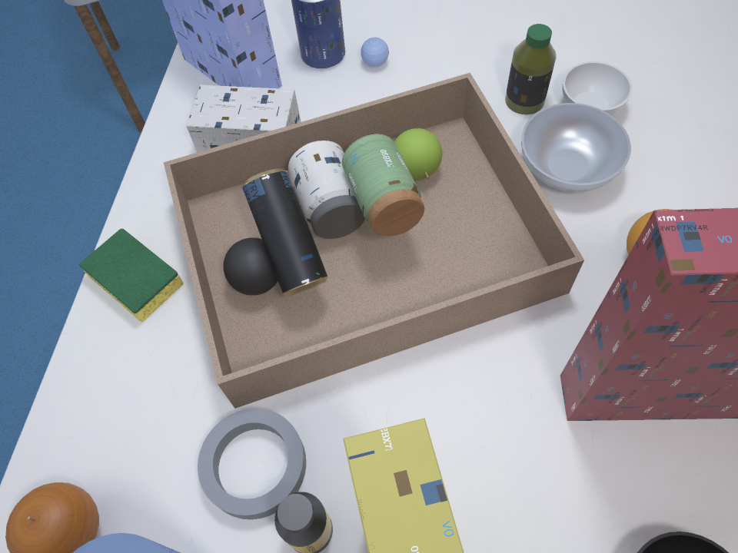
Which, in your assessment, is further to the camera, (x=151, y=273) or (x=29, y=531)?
(x=151, y=273)

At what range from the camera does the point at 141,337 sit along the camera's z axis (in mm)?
756

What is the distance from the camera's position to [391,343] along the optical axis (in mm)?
704

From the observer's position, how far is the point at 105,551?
0.397 meters

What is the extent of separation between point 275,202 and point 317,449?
265 millimetres

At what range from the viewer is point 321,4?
2.815 ft

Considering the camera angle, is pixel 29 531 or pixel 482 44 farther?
pixel 482 44

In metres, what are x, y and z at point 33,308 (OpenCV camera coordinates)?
(-0.834, 0.079, 1.624)

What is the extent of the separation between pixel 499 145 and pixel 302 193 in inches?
9.77

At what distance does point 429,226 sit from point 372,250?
0.078 m

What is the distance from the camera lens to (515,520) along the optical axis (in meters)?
0.638

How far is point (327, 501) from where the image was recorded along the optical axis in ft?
2.150

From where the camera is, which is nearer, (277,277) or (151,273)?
(277,277)

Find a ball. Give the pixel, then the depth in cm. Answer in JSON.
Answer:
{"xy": [249, 267], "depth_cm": 72.0}

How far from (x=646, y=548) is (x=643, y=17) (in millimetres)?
762

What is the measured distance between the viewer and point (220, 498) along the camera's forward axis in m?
0.638

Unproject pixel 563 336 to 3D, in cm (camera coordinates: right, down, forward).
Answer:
(21.7, 6.8, 73.1)

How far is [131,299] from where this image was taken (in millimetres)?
748
